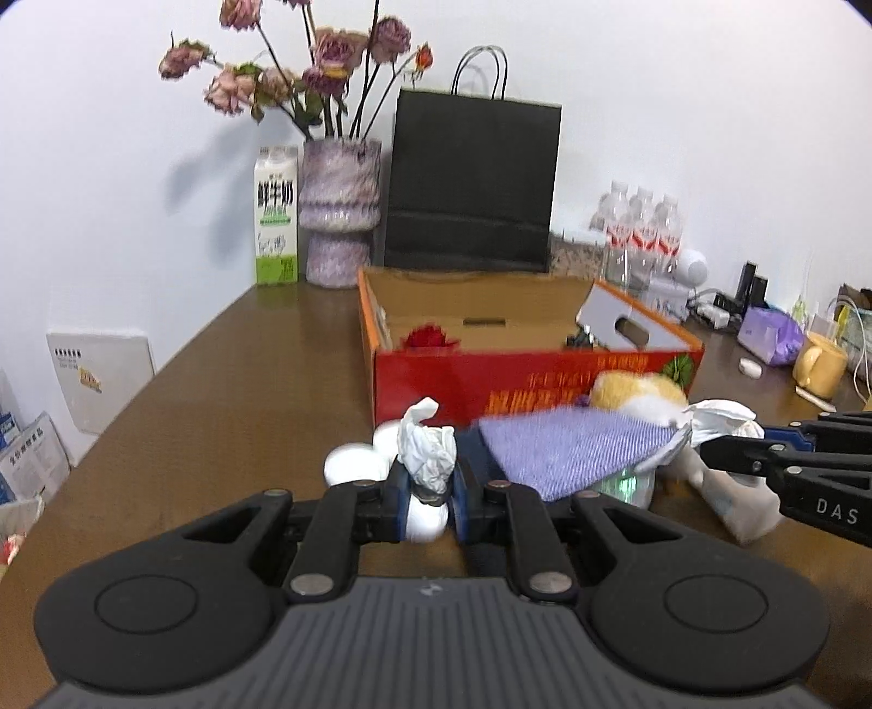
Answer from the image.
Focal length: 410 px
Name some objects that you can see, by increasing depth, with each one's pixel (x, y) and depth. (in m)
- purple striped cloth: [559, 452]; 0.221 m
- white round object: [352, 462]; 0.256 m
- white round object: [385, 438]; 0.280 m
- dried pink rose: [228, 91]; 0.388 m
- dried pink rose: [339, 53]; 0.390 m
- dried pink rose: [392, 38]; 0.403 m
- red flower: [428, 335]; 0.407 m
- dried pink rose: [315, 79]; 0.408 m
- white round object: [750, 368]; 0.470 m
- red cardboard box: [528, 342]; 0.493 m
- purple tissue pack: [772, 335]; 0.503 m
- marbled purple vase: [340, 192]; 0.555 m
- milk carton: [276, 191]; 0.574 m
- clear plastic bottle: [614, 211]; 0.651 m
- clear plastic bottle: [667, 221]; 0.663 m

